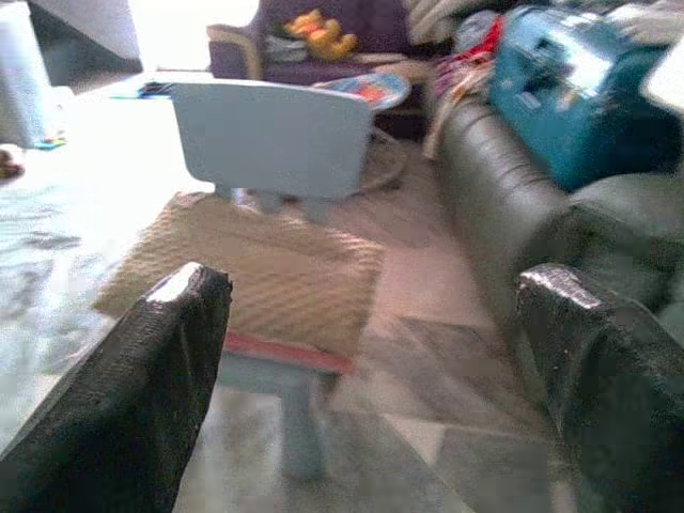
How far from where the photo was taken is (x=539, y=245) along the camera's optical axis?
0.86 m

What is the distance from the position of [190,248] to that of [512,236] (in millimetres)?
645

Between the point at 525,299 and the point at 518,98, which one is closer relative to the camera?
the point at 525,299

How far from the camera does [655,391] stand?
0.204ft

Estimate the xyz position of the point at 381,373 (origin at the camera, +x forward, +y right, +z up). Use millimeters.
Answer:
(1076, 88, -317)

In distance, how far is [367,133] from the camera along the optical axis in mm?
773

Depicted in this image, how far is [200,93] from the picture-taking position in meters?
0.79

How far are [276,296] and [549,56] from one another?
798 millimetres

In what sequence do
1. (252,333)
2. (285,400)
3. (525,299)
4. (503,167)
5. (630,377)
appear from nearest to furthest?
(630,377)
(525,299)
(252,333)
(285,400)
(503,167)

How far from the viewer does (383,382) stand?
3.464 ft

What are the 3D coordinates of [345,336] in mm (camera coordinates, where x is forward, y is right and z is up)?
(655, 1, -137)

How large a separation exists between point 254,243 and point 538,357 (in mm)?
714

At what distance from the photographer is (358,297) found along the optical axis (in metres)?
0.70

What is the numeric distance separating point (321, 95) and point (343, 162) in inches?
4.81

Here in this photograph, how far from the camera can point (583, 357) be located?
7.7 cm

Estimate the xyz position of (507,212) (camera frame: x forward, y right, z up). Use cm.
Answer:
(96.8, 35.7, 7.1)

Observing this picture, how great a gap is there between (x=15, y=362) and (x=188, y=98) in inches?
31.29

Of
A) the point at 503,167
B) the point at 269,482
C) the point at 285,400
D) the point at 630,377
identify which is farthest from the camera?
the point at 503,167

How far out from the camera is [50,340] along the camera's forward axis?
110.9 centimetres

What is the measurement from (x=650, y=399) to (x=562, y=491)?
101.6 cm

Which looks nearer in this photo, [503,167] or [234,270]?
[234,270]

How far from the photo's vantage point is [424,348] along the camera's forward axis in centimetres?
114.3

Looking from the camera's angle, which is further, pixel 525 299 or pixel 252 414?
pixel 252 414
